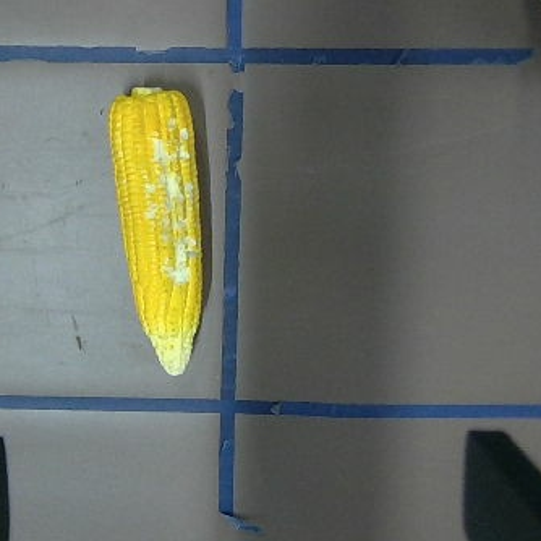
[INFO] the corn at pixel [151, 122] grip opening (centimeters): 5
